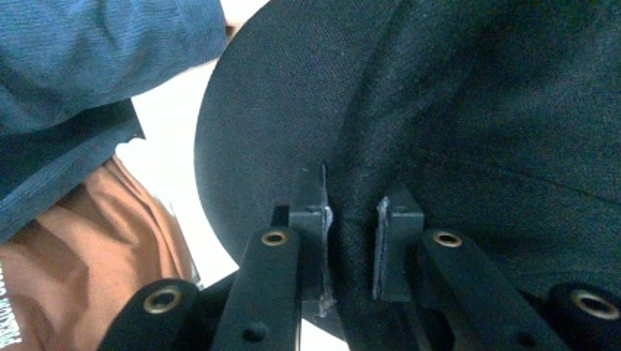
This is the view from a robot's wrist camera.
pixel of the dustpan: No dustpan in this image
estimated depth of the orange garment seen at [81, 256] (m): 0.391
